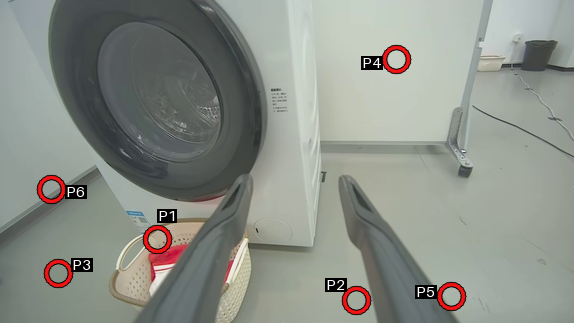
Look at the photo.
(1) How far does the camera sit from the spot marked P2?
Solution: About 0.512 m.
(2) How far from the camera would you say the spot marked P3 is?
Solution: About 0.663 m.
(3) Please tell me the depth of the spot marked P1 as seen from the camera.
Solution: About 0.584 m.
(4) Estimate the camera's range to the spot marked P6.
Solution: About 0.969 m.
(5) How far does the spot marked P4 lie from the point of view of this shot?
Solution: About 0.818 m.
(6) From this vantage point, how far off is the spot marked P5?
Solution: About 0.487 m.
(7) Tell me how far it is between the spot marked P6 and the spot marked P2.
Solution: About 1.341 m.
